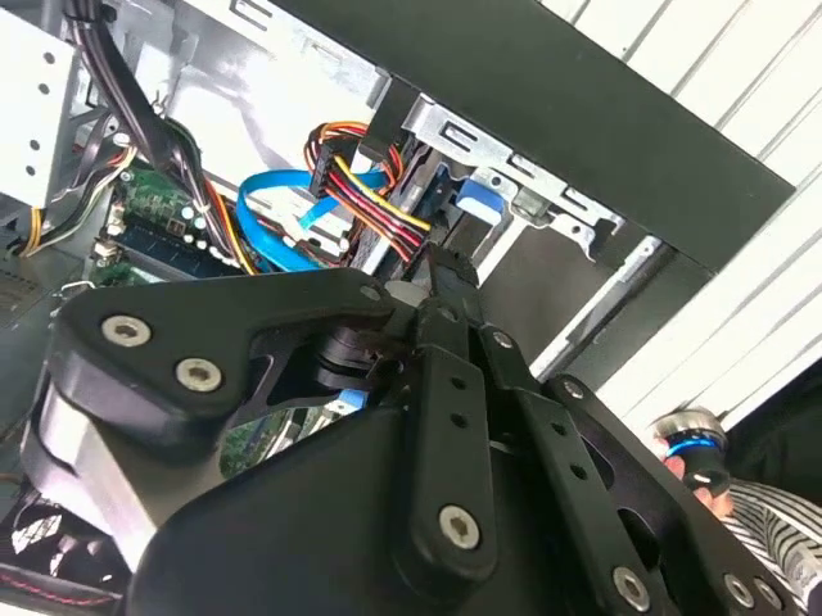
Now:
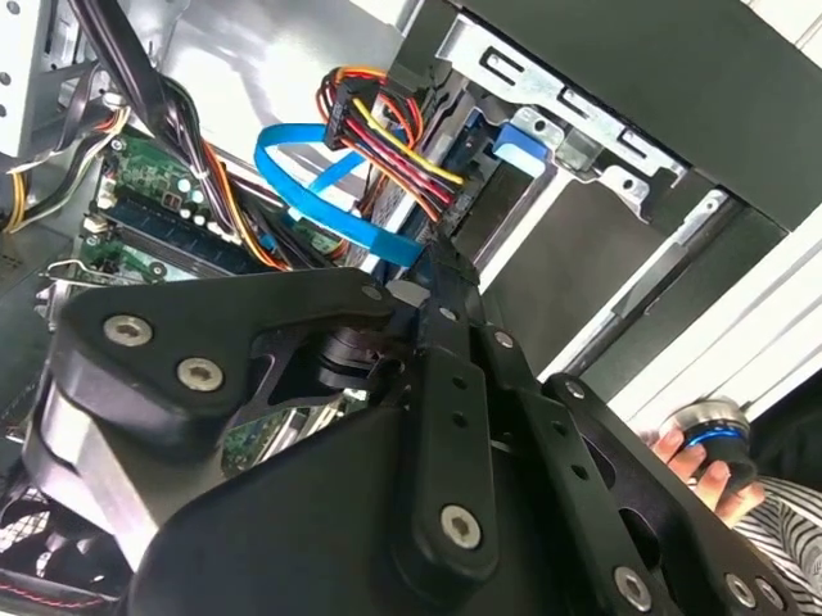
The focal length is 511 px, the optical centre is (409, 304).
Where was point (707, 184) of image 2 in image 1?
[641, 232]
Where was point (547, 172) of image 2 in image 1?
[505, 219]
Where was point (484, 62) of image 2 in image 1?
[443, 133]
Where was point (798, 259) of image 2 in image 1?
[764, 279]
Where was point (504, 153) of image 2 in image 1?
[465, 205]
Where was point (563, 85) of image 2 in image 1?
[511, 151]
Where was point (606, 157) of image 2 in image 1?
[555, 208]
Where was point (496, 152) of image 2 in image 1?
[458, 203]
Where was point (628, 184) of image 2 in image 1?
[576, 229]
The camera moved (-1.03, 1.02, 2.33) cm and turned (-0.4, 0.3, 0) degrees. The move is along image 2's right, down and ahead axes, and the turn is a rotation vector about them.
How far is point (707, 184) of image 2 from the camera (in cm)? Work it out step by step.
In image 1: (641, 232)
Lens distortion: small
Without the rotation = (641, 232) rotated by (0.4, -0.3, 0) degrees = (638, 229)
Disparity in x = 638 − 707 = -69 px
Pixels from centre = 638 − 409 = 229 px
Depth = (focal length × move right − pixels from centre × move ahead) ÷ disparity = (511 × (-1.03) − 229 × 2.33) ÷ (-69) = (-526.33 − 533.57) ÷ (-69) = -1059.9 ÷ (-69) = 15.4 cm
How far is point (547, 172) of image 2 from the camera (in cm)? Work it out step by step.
In image 1: (505, 219)
Lens distortion: small
Without the rotation = (505, 219) rotated by (0.4, -0.3, 0) degrees = (502, 215)
Disparity in x = 502 − 547 = -45 px
Pixels from centre = 502 − 409 = 93 px
Depth = (focal length × move right − pixels from centre × move ahead) ÷ disparity = (511 × (-1.03) − 93 × 2.33) ÷ (-45) = (-526.33 − 216.69) ÷ (-45) = -743.02 ÷ (-45) = 16.5 cm
